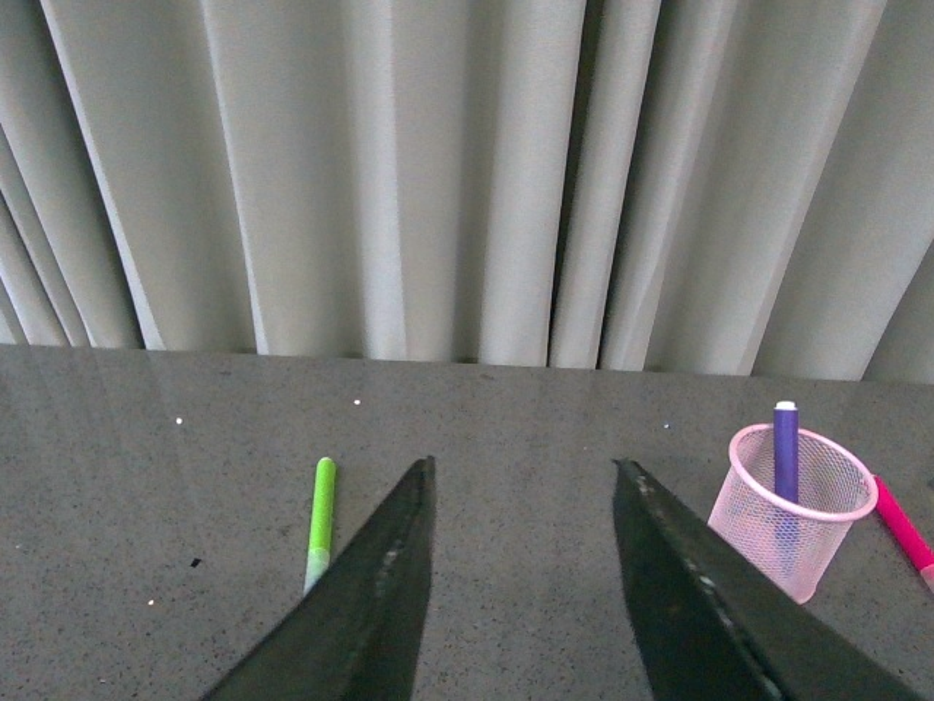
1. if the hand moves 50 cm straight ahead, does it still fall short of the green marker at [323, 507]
no
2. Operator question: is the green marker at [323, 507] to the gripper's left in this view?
yes
